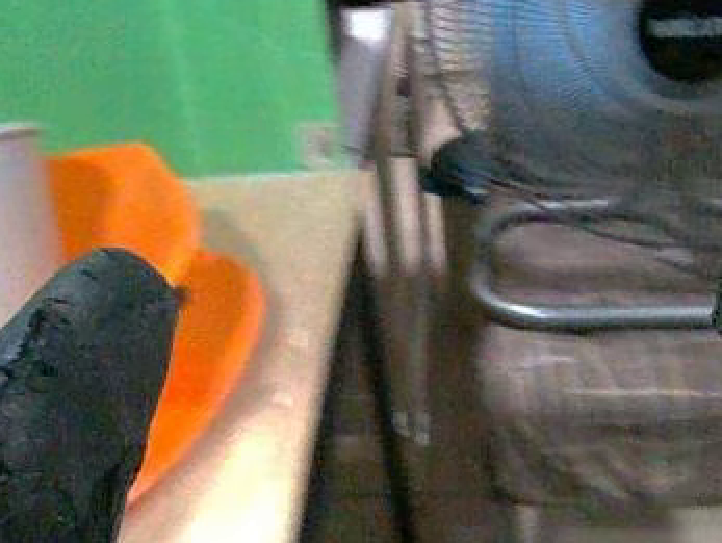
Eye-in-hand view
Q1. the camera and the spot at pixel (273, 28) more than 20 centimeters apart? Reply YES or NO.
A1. YES.

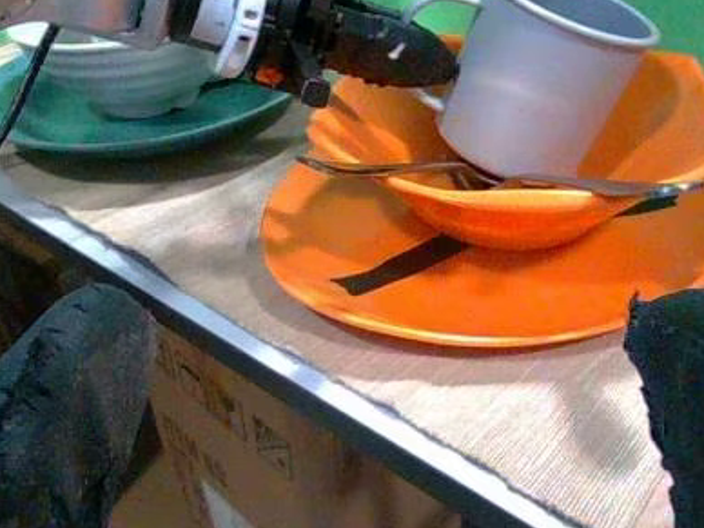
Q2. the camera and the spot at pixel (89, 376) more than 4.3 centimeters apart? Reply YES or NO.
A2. YES.

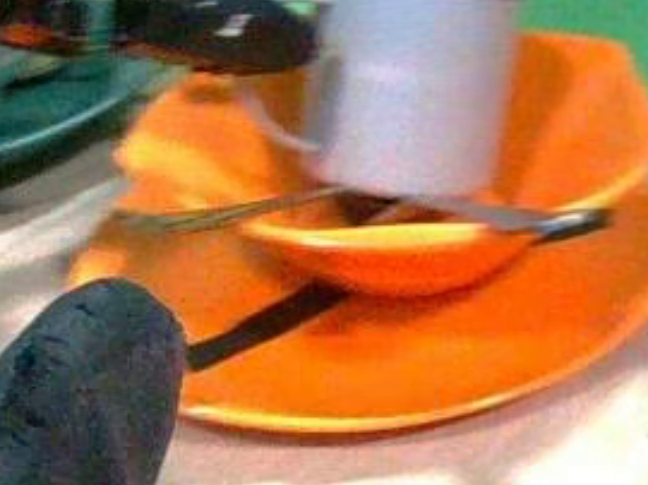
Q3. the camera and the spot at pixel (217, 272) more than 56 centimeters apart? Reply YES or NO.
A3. NO.

